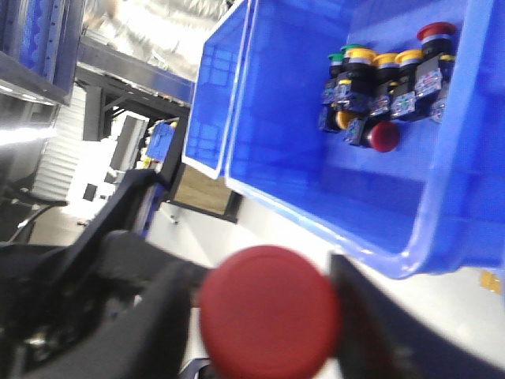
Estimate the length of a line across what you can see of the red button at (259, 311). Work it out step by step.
Physical span ≈ 3.3 cm
Opposite edges: (200, 311), (338, 311)
Apparent span = 338 − 200 = 138 px
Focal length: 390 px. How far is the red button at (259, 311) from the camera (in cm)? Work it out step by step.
Distance from the camera = focal length × physical span ÷ apparent span = 390 × 3.3 ÷ 138 = 9.3 cm
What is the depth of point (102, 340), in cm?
7.5
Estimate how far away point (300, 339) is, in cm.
9.0
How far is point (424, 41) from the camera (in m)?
0.428
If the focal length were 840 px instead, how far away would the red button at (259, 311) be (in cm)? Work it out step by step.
Distance from the camera = focal length × physical span ÷ apparent span = 840 × 3.3 ÷ 138 = 20.1 cm
